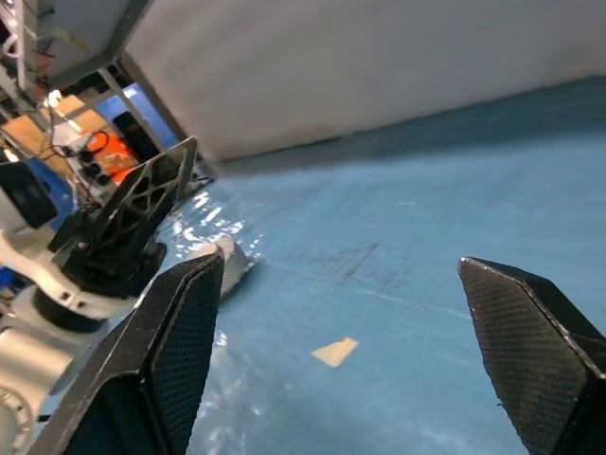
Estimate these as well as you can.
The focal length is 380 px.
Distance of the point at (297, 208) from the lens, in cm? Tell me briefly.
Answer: Roughly 52.3 centimetres.
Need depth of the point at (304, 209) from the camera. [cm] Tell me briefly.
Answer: The depth is 50.5 centimetres.
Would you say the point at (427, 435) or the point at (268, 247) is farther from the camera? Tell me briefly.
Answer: The more distant is the point at (268, 247).
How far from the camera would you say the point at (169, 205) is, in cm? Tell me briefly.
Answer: 20.0 centimetres from the camera.
